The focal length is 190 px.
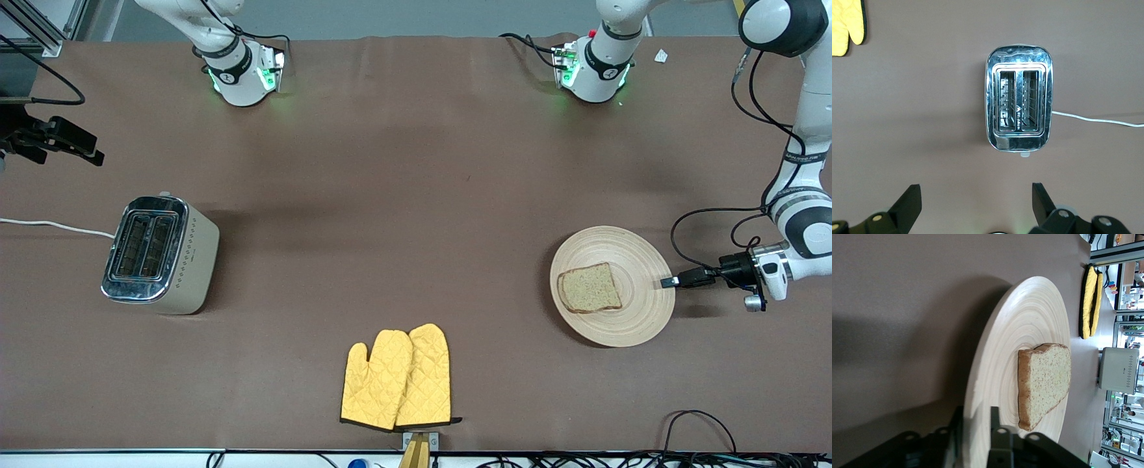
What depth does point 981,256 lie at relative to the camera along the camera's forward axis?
20.9 centimetres

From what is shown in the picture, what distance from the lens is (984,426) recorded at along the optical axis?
0.17 meters

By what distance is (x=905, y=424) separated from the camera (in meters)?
0.15

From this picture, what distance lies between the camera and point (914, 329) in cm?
15.3

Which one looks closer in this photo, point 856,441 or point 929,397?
point 856,441

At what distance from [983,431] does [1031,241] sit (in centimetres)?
29.1

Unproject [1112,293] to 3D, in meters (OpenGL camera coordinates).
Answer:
(0.891, 0.434, -1.357)

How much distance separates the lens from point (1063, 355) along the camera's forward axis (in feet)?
1.06

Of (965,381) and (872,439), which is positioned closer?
(872,439)

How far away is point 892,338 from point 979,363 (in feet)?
0.22

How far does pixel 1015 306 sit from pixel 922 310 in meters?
0.10

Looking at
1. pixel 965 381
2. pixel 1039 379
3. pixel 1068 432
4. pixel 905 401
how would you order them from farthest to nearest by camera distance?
1. pixel 1068 432
2. pixel 1039 379
3. pixel 965 381
4. pixel 905 401

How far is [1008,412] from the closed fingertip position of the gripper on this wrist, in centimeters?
9.6

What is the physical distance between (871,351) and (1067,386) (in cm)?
32.1

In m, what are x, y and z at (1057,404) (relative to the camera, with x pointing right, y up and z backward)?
(0.118, -0.089, -0.327)

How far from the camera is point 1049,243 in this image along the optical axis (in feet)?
1.17

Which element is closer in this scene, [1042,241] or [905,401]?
[905,401]

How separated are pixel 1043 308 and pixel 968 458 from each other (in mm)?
215

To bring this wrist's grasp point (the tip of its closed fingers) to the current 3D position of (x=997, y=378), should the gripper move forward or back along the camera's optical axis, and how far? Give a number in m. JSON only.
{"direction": "forward", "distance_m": 0.052}

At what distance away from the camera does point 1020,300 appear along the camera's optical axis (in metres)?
0.21

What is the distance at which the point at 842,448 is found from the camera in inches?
4.73

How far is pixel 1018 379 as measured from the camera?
0.856 ft

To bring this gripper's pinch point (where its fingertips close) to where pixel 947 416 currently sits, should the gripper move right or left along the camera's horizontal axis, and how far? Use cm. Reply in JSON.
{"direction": "left", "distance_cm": 3.2}

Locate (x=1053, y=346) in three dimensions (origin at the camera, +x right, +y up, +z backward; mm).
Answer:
(100, 11, -298)

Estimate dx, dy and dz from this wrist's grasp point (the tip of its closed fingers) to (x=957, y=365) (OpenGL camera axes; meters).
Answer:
(-0.022, 0.049, -0.030)

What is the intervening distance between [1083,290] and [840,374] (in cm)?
63.9

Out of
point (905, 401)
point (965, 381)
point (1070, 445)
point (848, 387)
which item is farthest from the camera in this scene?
point (1070, 445)
